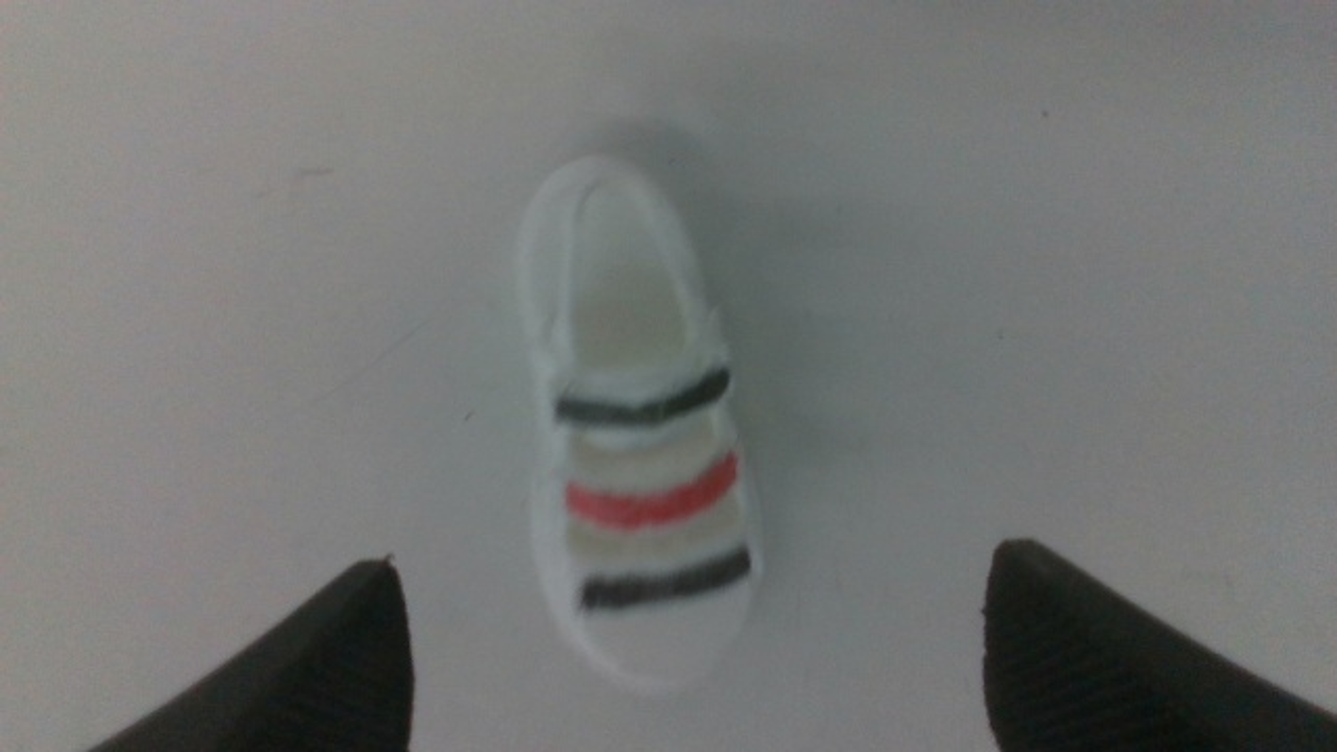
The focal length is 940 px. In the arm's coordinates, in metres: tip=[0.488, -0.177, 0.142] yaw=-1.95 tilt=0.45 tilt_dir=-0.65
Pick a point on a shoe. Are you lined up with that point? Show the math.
Shoe: at (636, 502)
Spot straight below the gripper: (634, 516)
Error right in the image ≈ 0.001 m
Error up in the image ≈ 0.004 m
Image right, in the arm's axes = (cos(yaw), sin(yaw)) = (cos(-1.95), sin(-1.95)) = (-0.370, -0.929)
Image up, in the arm's axes = (-sin(yaw), cos(yaw)) = (0.929, -0.370)
Move = error right · image right + error up · image up = 0.001 · (-0.370, -0.929) + 0.004 · (0.929, -0.370) = (0.003, -0.002) m
Goal = tip + move = (0.488, -0.177) + (0.003, -0.002) = (0.491, -0.179) m
Length of the move = √(0.003² + (-0.002)²) = 0.004 m
Lined up (within 0.02 m)? 0.004 < 0.02, so yes
